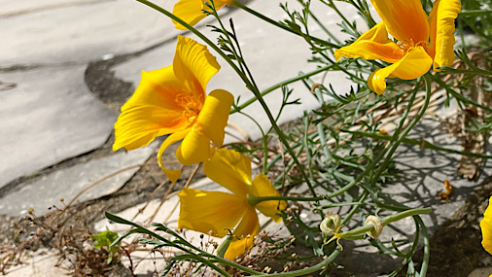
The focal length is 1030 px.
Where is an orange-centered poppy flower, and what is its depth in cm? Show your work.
Location: (177, 108)
Opposite edges: (129, 150), (213, 55)
Span in pixels = √((213 − 129)² + (150 − 55)²) = 127 px
Actual span ≈ 5.0 cm
Distance from the camera = focal length × actual span ÷ span in pixels = 1030 × 5.0 ÷ 127 = 40.6 cm
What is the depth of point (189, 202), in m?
0.406
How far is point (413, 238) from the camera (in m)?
0.440
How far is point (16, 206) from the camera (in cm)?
52.3
